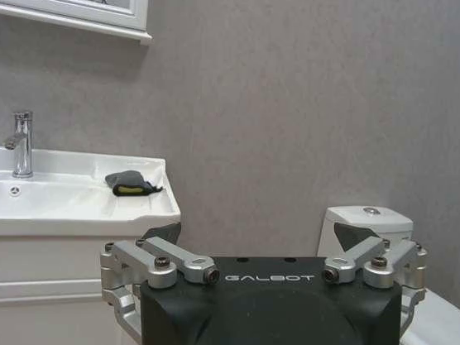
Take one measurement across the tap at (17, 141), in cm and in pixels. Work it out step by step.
Actual span ~ 19.2 cm
Endpoints: (17, 112), (18, 178)
Apparent span = sqrt((18 - 17)**2 + (178 - 112)**2) = 66 px
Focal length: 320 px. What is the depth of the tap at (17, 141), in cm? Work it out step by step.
Depth = focal length * actual span / apparent span = 320 * 19.2 / 66 = 93.1 cm
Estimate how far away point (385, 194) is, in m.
1.456
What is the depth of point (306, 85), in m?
1.247
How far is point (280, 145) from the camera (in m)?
1.256
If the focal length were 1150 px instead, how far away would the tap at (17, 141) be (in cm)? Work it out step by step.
Depth = focal length * actual span / apparent span = 1150 * 19.2 / 66 = 334.5 cm
